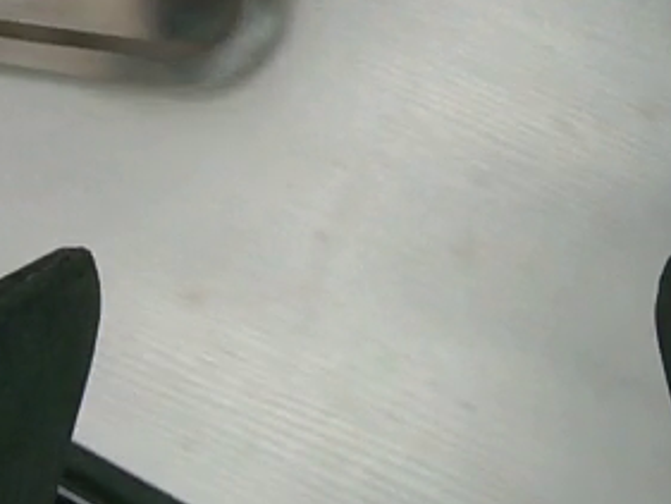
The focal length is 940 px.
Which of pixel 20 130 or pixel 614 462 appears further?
pixel 20 130

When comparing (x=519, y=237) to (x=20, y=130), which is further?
(x=20, y=130)

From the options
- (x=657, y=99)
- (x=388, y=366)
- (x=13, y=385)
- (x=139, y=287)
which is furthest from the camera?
(x=139, y=287)

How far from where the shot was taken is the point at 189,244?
1.150ft

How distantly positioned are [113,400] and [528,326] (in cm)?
15.4

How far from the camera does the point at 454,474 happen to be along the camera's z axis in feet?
1.07

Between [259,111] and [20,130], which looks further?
[20,130]

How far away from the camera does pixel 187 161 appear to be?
351mm

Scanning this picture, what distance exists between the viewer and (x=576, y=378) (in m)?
0.32

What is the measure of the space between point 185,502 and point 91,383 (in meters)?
0.06

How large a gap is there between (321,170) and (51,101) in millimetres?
112

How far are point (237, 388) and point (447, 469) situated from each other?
0.261 ft

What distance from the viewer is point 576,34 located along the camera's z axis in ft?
1.04

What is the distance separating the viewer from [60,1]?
36.5 centimetres

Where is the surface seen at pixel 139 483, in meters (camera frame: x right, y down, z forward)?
(-0.070, 0.083, 0.353)

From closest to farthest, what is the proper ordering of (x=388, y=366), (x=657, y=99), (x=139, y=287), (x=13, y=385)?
(x=13, y=385)
(x=657, y=99)
(x=388, y=366)
(x=139, y=287)

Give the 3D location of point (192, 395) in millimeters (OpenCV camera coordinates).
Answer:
(-51, 51, 349)

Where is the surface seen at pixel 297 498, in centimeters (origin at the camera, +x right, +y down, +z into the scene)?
(-1.3, 8.5, 33.8)

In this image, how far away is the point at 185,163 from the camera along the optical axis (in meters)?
0.35

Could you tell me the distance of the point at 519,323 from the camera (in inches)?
12.62

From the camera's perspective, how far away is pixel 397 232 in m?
0.33

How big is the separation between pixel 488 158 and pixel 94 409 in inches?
6.71

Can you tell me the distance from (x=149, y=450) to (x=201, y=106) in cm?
12.6
